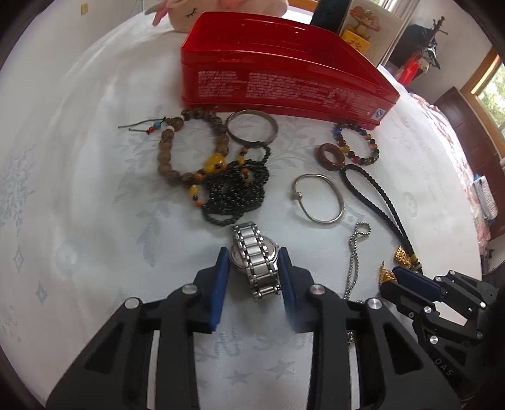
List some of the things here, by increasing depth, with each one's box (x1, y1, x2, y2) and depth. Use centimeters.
red metal box: [181, 12, 399, 129], 12.2 cm
brown wooden bead bracelet: [157, 108, 229, 188], 13.2 cm
black braided cord: [202, 142, 271, 226], 13.3 cm
silver bangle: [293, 173, 345, 225], 14.1 cm
silver chain: [344, 222, 371, 344], 14.7 cm
brown ring: [315, 143, 346, 171], 16.7 cm
silver bangle: [225, 109, 278, 146], 17.6 cm
colorful bead bracelet: [333, 123, 380, 166], 18.6 cm

